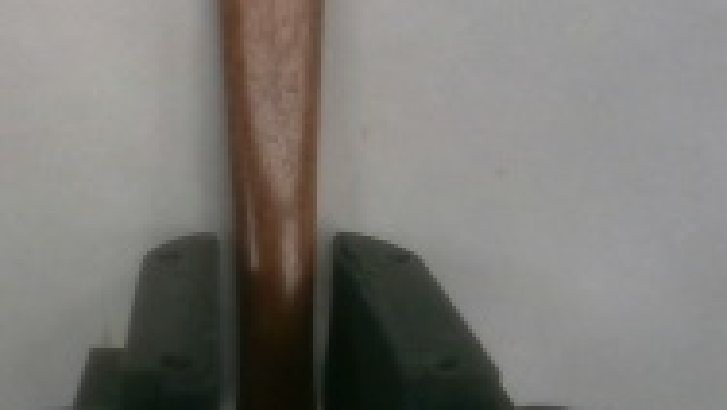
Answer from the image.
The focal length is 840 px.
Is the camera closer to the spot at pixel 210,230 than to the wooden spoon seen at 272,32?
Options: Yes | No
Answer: No
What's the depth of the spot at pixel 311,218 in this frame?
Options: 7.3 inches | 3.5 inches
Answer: 3.5 inches
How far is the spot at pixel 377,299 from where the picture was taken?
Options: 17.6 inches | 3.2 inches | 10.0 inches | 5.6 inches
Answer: 3.2 inches
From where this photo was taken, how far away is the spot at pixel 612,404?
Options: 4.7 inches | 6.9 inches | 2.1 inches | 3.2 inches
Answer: 4.7 inches
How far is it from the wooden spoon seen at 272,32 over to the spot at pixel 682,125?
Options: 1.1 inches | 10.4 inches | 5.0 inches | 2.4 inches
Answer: 2.4 inches
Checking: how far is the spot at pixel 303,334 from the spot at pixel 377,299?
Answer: 0.5 inches
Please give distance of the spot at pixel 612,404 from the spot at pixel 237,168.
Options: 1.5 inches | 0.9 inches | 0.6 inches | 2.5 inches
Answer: 2.5 inches
